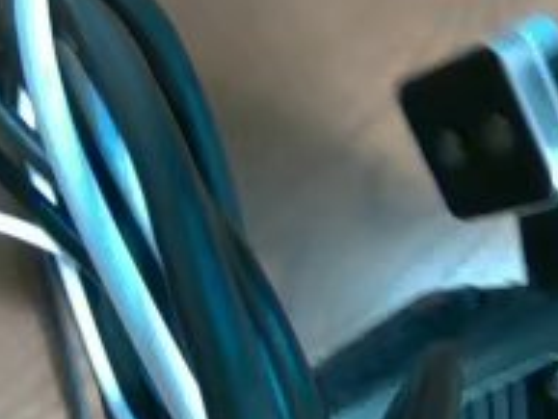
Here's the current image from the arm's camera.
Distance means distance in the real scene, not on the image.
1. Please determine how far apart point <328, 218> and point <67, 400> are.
It comes to 16.6 cm.
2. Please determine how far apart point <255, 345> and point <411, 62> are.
It comes to 47.1 cm.
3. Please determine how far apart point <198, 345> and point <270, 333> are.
It comes to 0.7 cm.
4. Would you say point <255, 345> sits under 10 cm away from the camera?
yep
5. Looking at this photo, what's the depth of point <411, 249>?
Roughly 49.1 cm from the viewpoint.
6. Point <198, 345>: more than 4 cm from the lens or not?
yep
